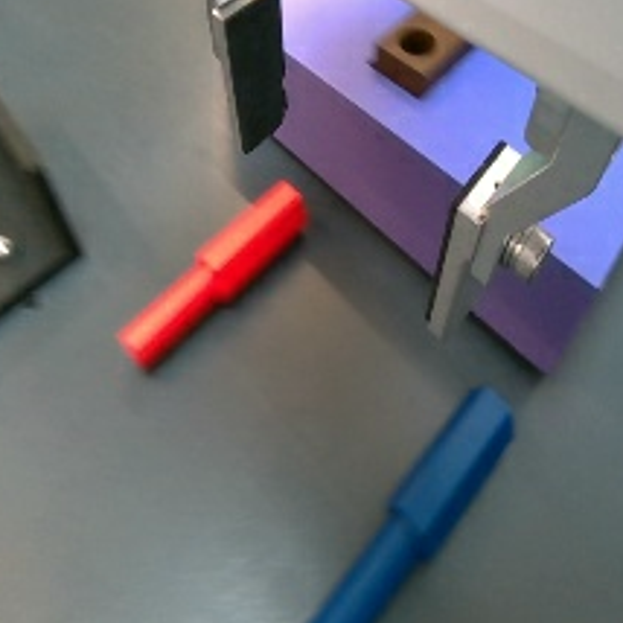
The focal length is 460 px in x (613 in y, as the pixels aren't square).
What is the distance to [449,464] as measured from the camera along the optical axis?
17.0cm

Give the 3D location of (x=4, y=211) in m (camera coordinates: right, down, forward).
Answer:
(-0.170, -0.042, 0.252)

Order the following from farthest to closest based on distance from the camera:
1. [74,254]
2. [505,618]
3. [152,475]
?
[74,254]
[152,475]
[505,618]

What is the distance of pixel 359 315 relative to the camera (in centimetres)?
22.5

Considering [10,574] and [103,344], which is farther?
[103,344]

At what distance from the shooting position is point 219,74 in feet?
1.040

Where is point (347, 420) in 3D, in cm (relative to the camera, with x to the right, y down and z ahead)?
(1.6, 3.6, 20.1)

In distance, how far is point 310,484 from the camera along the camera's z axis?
189mm

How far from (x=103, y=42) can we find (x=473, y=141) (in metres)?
0.282

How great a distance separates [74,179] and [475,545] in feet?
0.857

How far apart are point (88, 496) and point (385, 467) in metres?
0.123

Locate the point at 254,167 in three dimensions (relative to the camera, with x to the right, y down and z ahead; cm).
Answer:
(-3.4, -6.5, 27.4)

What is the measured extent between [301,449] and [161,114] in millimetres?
199

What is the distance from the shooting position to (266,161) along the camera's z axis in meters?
0.276

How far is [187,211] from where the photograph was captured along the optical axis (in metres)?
0.259

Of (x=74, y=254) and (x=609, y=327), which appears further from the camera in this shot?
(x=74, y=254)

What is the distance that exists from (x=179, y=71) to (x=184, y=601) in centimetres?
26.1

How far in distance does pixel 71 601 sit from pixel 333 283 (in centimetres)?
15.0

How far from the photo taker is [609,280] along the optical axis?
232mm

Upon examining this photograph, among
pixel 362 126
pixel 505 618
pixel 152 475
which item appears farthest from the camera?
pixel 362 126

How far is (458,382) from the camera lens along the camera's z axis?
0.208 meters

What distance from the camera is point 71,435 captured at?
200 mm
